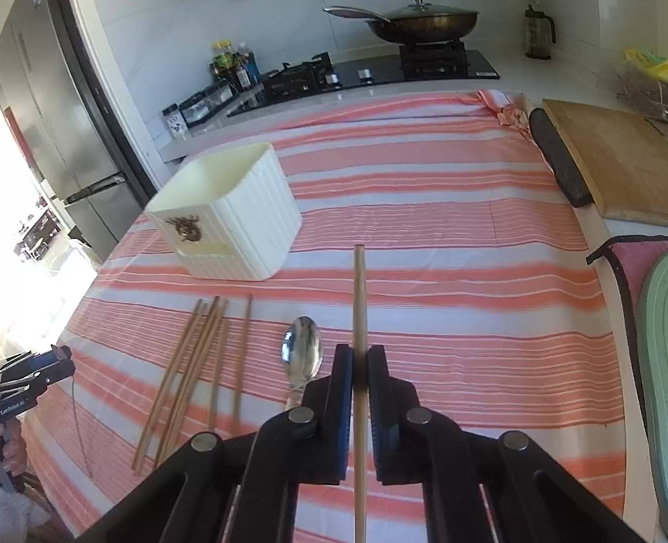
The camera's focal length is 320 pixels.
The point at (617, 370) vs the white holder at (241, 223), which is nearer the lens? point at (617, 370)
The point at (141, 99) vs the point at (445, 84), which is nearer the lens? point at (445, 84)
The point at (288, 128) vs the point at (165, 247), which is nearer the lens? point at (165, 247)
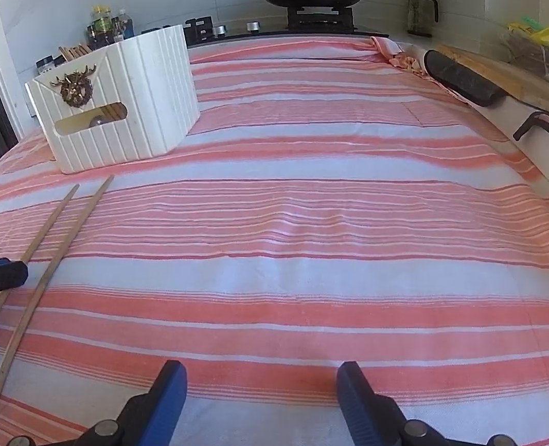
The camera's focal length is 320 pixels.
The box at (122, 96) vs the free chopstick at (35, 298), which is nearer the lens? free chopstick
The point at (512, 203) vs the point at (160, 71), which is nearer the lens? point at (512, 203)
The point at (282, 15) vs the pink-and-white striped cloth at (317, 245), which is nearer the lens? pink-and-white striped cloth at (317, 245)
